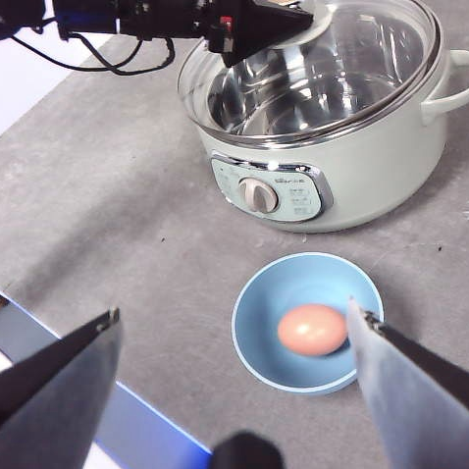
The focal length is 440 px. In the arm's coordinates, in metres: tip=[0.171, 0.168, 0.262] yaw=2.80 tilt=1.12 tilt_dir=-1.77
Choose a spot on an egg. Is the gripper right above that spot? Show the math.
Egg: at (313, 329)
Going straight down, the gripper lands: below the image
Offset right in the image ≈ 0.007 m
Offset up in the image ≈ 0.109 m
Image right, in the arm's axes = (cos(yaw), sin(yaw)) = (cos(2.80), sin(2.80)) = (-0.942, 0.335)
Image up, in the arm's axes = (-sin(yaw), cos(yaw)) = (-0.335, -0.942)
Move = offset right × image right + offset up × image up = 0.007 × (-0.942, 0.335) + 0.109 × (-0.335, -0.942) = (-0.043, -0.100) m
Goal = tip + move = (0.171, 0.168) + (-0.043, -0.100) = (0.128, 0.068) m
Length of the move = √((-0.043)² + (-0.100)²) = 0.109 m
Lined up (within 0.02 m)? 0.109 ≥ 0.02, so no
